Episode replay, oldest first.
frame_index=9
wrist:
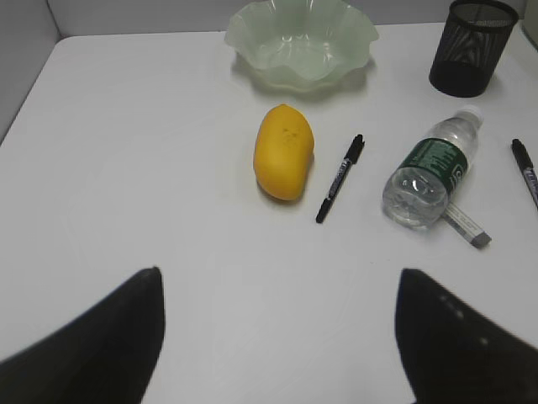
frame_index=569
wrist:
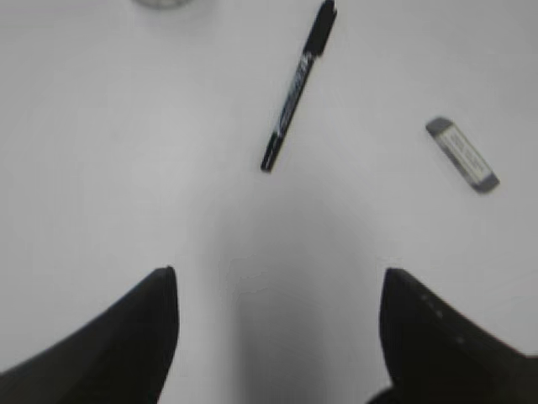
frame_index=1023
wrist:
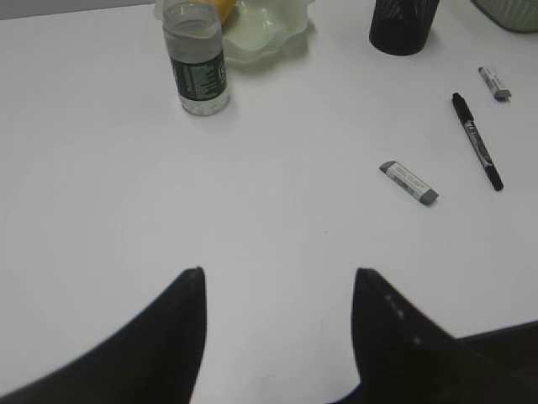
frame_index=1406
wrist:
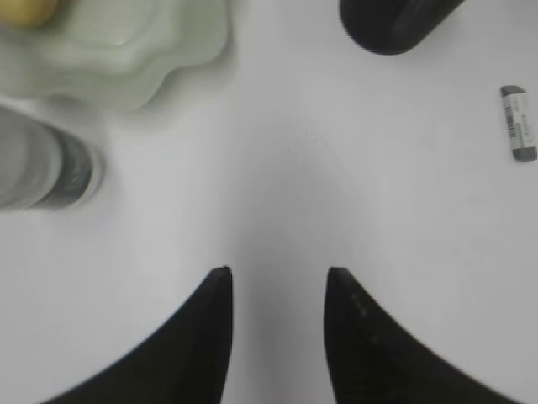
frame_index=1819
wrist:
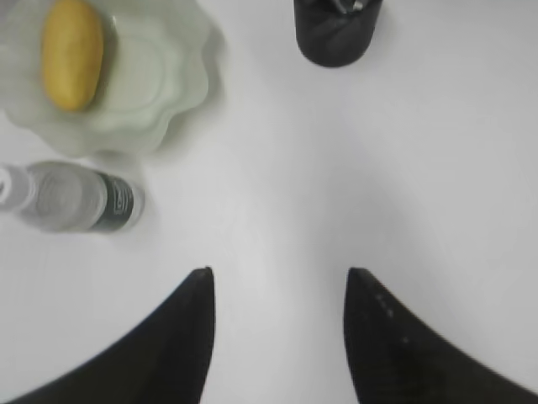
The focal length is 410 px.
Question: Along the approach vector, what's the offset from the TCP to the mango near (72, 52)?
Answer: The mango near (72, 52): 0.310 metres.

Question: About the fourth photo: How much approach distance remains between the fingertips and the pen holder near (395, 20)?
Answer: Estimated 0.213 metres.

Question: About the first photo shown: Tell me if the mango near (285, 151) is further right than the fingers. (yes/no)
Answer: yes

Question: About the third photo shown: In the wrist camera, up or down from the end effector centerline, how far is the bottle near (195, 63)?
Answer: 0.038 metres up in the wrist view.

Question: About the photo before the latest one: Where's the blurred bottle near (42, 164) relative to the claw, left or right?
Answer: Left, as far as I can tell.

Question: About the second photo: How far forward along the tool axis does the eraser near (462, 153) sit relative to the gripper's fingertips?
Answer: Close to 0.185 metres.

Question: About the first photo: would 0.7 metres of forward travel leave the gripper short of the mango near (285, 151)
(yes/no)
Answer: no

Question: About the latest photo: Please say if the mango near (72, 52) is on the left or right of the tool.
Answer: Should be left.

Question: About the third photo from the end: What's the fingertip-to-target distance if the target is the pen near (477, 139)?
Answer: The fingertips are 0.418 metres from the pen near (477, 139).

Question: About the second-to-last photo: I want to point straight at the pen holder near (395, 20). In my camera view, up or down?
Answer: The gripper should go up.

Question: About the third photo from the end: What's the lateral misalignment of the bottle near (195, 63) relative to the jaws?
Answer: 0.082 metres left.

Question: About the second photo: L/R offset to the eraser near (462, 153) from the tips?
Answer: 0.134 metres right, roughly.

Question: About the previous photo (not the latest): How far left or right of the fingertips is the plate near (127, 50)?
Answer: Looks like 0.109 metres left.

